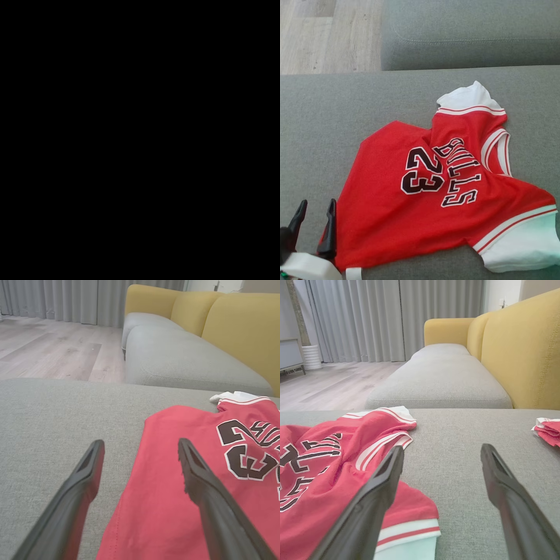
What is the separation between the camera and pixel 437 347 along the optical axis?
221.5 cm

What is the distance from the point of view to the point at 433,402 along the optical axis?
701 millimetres

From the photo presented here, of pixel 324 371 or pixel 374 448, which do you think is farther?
pixel 324 371

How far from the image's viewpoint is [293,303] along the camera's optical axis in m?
3.24

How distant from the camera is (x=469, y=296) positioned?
339.6 centimetres

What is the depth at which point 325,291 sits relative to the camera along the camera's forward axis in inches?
141.33

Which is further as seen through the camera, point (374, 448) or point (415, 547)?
point (374, 448)

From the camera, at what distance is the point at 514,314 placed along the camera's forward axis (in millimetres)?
812

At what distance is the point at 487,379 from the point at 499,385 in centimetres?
6.2

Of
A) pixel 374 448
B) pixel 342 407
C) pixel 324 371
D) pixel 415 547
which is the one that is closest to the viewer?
pixel 415 547

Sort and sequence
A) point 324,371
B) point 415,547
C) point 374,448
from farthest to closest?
point 324,371 > point 374,448 > point 415,547

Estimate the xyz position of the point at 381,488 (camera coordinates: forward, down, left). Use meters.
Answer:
(0.079, 0.028, 0.016)

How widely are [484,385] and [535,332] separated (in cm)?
24.6

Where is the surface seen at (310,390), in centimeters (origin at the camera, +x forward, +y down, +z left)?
(224.1, -31.7, 119.2)

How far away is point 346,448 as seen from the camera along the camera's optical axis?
0.28 meters

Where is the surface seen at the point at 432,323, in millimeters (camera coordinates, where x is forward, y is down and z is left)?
(2842, -1382, -194)

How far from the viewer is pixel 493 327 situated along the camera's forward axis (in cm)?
119.3

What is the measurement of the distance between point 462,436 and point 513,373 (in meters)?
0.55

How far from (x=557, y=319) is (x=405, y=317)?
3581 mm

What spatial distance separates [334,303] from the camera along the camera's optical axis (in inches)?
143.78

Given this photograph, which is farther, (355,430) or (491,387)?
(491,387)

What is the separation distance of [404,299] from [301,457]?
3.92 m

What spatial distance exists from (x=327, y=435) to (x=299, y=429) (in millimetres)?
43
